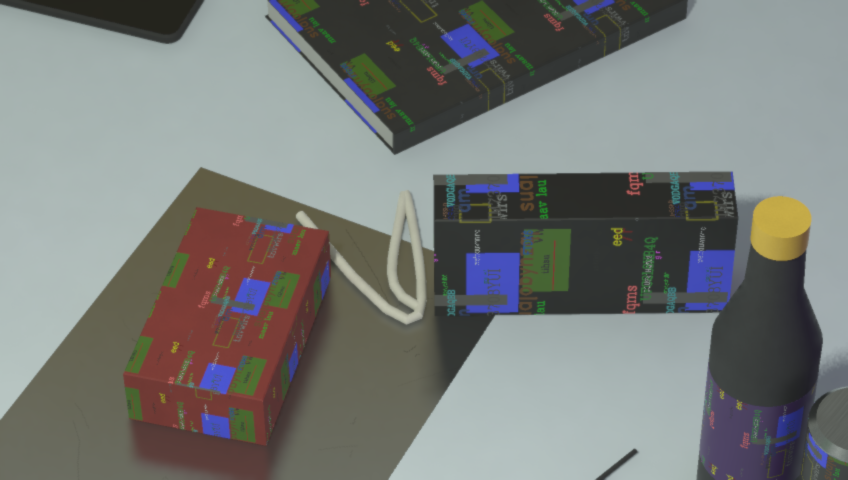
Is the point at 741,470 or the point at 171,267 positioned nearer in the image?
the point at 741,470

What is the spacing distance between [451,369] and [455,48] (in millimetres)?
266

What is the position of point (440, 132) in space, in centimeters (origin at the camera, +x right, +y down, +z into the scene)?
(1.1, -7.0, 177.1)

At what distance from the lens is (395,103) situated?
1.764m

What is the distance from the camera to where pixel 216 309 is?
63.39 inches

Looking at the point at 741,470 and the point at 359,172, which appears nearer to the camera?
the point at 741,470

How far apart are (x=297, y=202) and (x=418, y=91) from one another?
114 mm

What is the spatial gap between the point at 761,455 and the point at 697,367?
0.149 meters

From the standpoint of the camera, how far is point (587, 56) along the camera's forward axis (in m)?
1.811

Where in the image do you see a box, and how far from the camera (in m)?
(583, 243), 1.615 m

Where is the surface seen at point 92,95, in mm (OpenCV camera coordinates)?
(-220, -96, 1800)

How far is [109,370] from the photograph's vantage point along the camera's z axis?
1.633 metres

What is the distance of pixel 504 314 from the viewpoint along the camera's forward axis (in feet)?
5.446

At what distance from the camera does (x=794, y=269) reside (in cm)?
140.7

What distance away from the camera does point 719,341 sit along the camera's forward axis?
1.454 metres

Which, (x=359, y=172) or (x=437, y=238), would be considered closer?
(x=437, y=238)

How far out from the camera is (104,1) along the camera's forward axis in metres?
1.853

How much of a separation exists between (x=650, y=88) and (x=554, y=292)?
216mm
